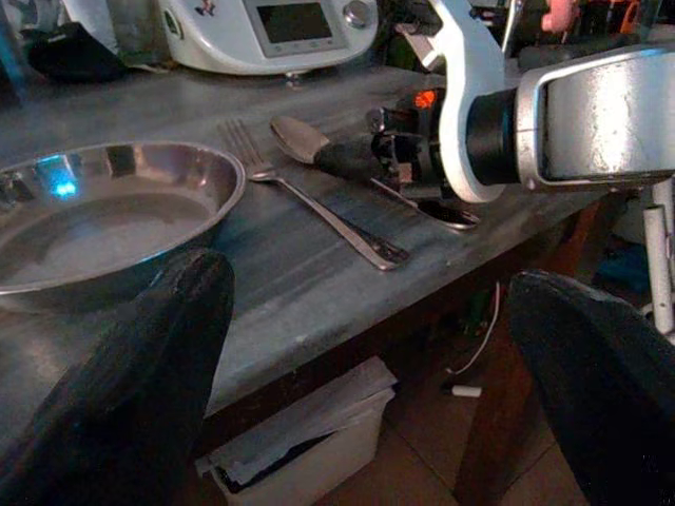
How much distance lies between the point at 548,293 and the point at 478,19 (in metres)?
0.186

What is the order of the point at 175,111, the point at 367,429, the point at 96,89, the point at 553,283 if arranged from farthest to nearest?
the point at 367,429 → the point at 96,89 → the point at 175,111 → the point at 553,283

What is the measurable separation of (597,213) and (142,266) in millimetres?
376

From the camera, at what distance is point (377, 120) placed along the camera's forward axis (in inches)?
9.61

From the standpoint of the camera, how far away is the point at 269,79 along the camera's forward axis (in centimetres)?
56.9

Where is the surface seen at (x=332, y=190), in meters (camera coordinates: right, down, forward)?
(-0.005, -0.042, 0.294)

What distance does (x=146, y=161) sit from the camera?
280 millimetres

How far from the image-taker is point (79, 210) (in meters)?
0.259

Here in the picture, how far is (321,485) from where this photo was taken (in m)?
0.829

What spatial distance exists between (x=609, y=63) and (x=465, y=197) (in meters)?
0.087

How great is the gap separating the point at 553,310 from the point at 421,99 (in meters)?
0.173

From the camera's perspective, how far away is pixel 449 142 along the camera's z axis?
21.1cm

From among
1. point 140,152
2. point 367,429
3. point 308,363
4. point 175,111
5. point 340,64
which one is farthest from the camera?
point 367,429

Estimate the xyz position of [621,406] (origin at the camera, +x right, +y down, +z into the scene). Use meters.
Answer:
(0.043, 0.024, 0.066)

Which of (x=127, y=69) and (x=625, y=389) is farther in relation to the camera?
(x=127, y=69)

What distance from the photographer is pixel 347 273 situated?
22.0 centimetres

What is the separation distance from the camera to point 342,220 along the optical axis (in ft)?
0.844

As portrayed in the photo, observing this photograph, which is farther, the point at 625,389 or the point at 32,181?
the point at 32,181

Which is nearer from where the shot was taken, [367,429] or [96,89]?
[96,89]

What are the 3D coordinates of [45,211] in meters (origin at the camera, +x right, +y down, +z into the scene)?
(-0.172, -0.024, 0.250)

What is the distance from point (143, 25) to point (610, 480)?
76.8cm

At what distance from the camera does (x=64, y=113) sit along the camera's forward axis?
472mm
